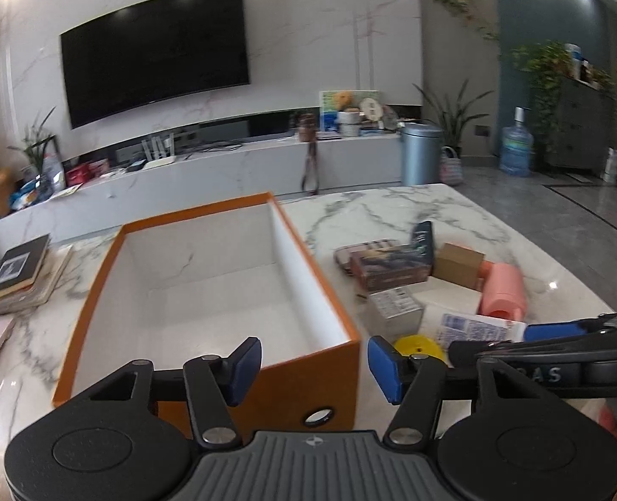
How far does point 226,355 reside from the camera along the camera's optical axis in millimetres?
318

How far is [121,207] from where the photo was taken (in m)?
1.679

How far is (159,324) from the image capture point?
368 millimetres

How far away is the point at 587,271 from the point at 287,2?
2.124 metres

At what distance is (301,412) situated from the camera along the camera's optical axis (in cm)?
19.7

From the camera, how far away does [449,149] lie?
1827 mm

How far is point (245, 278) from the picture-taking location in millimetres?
438

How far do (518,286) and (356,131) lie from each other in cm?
171.4

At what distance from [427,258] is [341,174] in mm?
1522

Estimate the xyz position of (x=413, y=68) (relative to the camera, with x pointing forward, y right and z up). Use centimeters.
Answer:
(181.5, 69.7, 124.2)

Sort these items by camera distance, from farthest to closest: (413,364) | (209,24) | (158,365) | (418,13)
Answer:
(418,13) > (209,24) > (158,365) > (413,364)

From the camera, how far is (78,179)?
66.04 inches

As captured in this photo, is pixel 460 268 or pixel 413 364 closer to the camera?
pixel 413 364

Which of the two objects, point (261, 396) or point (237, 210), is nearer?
point (261, 396)

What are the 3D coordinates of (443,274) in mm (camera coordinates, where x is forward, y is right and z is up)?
(359, 163, -28)

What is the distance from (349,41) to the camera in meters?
1.673

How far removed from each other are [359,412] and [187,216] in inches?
12.40

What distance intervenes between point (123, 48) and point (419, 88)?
6.289ft

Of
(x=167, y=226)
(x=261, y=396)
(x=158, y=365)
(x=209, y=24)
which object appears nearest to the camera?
(x=261, y=396)

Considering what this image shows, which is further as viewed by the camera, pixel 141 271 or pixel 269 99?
pixel 269 99

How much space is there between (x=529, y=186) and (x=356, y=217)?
2.001 m

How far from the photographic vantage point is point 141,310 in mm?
380

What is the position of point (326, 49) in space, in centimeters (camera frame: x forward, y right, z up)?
(168.0, 10.4, 124.9)
